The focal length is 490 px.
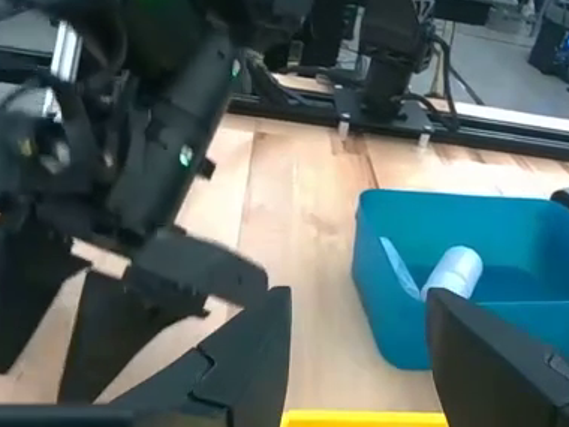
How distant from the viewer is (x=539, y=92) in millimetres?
4052

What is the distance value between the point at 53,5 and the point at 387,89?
1.568 feet

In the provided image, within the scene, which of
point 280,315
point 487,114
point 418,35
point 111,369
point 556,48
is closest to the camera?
point 280,315

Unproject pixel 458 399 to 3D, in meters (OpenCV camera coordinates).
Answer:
(0.032, 0.034, 0.085)

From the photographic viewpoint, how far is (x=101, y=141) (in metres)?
0.22

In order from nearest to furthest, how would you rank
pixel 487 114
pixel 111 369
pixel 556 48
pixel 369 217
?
pixel 111 369, pixel 369 217, pixel 487 114, pixel 556 48

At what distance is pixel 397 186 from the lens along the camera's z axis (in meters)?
0.52

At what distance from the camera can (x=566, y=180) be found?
1.959 feet

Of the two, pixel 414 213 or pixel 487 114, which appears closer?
pixel 414 213

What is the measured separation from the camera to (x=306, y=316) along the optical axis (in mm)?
340

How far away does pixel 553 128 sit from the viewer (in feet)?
2.34

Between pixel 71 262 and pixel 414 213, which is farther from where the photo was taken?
pixel 414 213

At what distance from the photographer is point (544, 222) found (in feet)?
1.32

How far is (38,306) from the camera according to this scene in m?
0.27

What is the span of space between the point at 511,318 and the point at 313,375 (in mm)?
126

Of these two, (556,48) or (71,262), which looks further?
(556,48)

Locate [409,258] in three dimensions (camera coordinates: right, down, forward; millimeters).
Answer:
(107, 38, 403)

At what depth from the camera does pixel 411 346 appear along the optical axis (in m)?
0.30

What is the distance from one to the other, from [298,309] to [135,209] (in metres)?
0.15

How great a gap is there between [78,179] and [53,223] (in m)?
0.03

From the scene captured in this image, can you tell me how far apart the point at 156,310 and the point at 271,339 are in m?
0.14

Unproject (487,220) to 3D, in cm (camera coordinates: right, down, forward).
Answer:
(17.3, 0.6, 39.9)

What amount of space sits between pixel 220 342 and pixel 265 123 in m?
0.55
